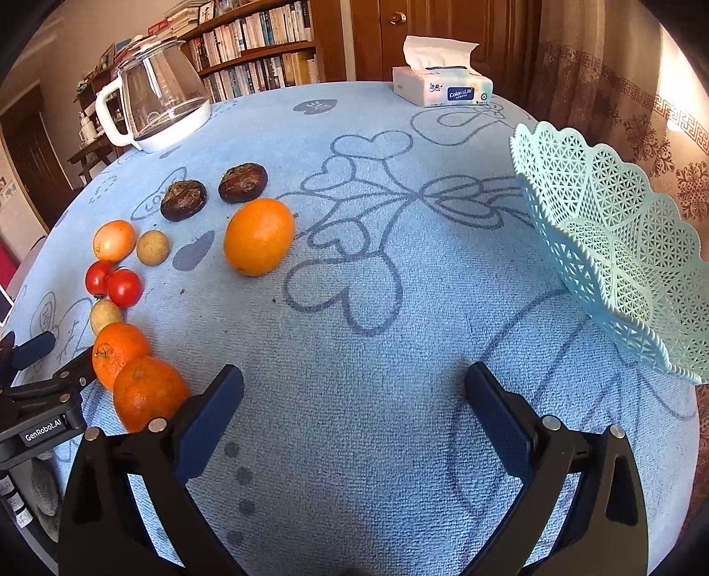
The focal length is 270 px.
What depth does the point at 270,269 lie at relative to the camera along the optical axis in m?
0.14

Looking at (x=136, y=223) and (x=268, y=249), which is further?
(x=136, y=223)

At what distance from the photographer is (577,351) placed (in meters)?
0.10

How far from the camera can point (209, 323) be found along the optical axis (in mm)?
132

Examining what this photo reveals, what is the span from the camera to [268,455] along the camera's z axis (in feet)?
0.31

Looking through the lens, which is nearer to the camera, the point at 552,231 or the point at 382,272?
the point at 552,231

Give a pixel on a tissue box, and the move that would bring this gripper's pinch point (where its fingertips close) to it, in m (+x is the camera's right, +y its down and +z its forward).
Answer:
[443, 90], offset (0.122, -0.304, 0.149)

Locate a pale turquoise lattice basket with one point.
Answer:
(621, 247)

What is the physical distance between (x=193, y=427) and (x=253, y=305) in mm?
79

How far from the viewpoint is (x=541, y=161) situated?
152 millimetres

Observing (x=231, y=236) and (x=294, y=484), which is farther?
(x=231, y=236)

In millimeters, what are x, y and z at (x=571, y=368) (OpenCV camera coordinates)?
(111, 39, 100)

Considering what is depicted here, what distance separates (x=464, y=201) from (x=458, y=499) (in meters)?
0.18

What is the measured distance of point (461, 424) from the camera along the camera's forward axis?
0.10 meters

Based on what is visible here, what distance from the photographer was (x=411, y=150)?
0.708ft

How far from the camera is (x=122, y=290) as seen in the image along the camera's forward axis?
0.13m

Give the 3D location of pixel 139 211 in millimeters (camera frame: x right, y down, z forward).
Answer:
(-220, -82, 211)

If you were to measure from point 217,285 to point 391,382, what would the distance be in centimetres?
11.1

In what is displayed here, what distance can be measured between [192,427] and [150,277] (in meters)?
0.14
